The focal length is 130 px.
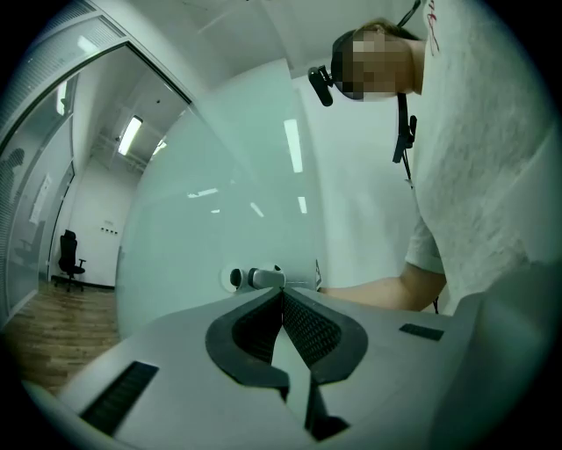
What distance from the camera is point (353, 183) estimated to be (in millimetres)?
403

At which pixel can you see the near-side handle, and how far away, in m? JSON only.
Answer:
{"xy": [262, 278], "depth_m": 0.166}

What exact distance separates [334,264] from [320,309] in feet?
1.055

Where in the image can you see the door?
[219,203]

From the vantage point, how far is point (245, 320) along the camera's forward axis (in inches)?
2.54

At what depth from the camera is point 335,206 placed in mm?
401

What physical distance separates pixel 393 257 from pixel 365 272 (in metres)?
0.094

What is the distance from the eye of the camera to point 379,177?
37.5 centimetres

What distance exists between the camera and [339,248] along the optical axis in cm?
36.7

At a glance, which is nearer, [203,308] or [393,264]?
[203,308]

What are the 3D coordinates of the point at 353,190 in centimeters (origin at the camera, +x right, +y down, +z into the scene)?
(23.4, -10.9, 39.7)

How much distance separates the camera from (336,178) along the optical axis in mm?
426

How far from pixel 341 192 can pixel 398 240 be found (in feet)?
0.757

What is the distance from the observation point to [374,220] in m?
0.351

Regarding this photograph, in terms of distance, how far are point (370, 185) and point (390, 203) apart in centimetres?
8.6

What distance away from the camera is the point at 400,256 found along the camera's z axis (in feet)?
0.974

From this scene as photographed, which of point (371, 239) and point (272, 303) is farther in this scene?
point (371, 239)

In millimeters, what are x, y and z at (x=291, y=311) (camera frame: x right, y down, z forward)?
(7, 68, 91)

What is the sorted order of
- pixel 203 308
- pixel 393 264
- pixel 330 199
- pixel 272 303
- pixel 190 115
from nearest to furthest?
pixel 203 308, pixel 272 303, pixel 393 264, pixel 330 199, pixel 190 115
